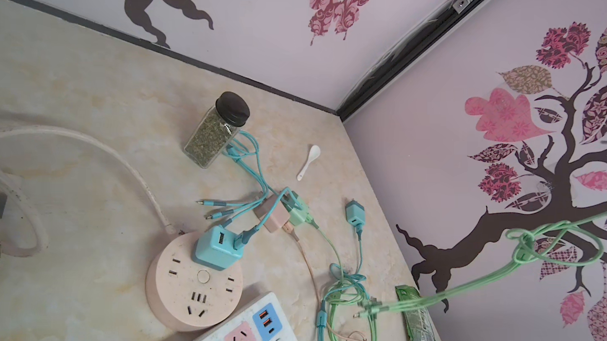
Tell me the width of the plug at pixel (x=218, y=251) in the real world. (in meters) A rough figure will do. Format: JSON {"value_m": 0.05}
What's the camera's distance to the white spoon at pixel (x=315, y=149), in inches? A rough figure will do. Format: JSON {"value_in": 26}
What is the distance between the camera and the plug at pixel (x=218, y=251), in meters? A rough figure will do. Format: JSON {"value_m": 0.29}
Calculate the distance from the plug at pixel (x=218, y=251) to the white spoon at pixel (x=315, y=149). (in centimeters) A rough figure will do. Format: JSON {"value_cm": 41}
